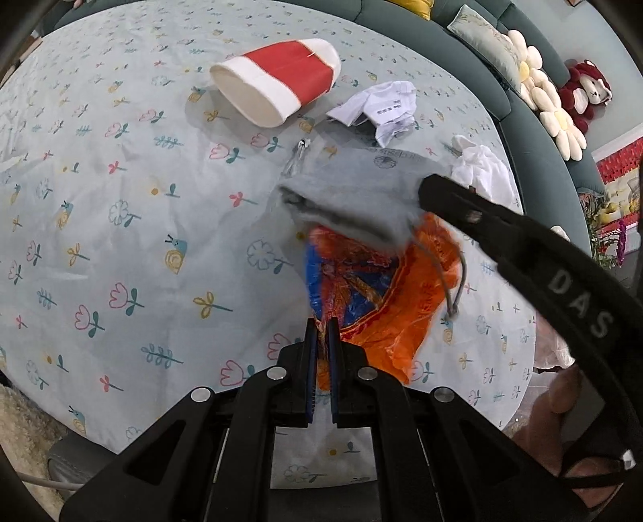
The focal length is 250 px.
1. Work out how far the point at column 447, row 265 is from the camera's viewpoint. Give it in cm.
Somewhere near 12.8 centimeters.
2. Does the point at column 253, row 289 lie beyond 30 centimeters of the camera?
No
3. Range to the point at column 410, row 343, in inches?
About 5.2 inches.
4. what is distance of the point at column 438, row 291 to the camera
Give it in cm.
Looks like 12.9 centimeters.
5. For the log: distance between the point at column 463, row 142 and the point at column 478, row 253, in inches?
Around 5.1 inches.
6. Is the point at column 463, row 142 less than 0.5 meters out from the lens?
Yes
